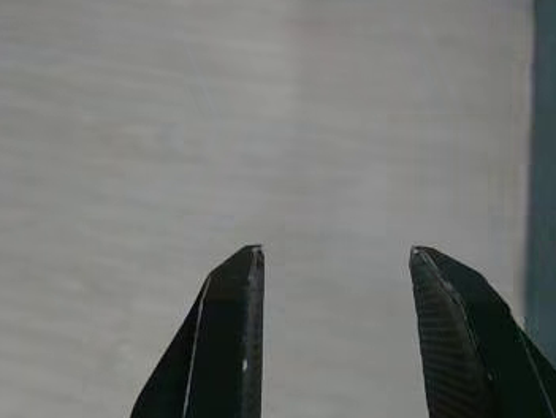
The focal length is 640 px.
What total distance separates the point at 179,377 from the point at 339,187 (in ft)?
2.66

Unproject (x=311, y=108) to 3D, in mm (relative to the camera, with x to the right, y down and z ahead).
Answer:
(49, -148, 959)

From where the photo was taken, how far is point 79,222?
85.7 cm

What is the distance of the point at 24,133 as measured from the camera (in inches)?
36.79

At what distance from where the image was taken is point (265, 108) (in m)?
0.96

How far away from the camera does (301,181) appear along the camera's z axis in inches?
34.90

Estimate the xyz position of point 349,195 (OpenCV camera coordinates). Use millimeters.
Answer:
(96, -18, 874)

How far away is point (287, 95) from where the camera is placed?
3.192 feet

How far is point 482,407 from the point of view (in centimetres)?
7.6

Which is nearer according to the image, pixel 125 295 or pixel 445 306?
pixel 445 306

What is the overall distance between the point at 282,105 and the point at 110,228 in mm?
308

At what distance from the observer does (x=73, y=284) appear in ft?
2.68

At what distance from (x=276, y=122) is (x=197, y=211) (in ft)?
0.60

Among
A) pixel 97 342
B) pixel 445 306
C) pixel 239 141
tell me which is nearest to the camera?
pixel 445 306

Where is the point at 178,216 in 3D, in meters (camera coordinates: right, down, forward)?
(-0.130, 0.009, 0.858)

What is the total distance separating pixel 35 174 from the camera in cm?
89.6

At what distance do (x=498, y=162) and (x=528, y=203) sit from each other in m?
0.07

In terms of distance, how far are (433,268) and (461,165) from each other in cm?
84.1

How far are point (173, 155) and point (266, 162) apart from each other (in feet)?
0.43

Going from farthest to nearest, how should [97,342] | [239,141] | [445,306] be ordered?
1. [239,141]
2. [97,342]
3. [445,306]

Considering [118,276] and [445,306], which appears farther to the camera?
[118,276]

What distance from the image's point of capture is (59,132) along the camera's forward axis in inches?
36.82

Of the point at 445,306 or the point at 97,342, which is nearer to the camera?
the point at 445,306
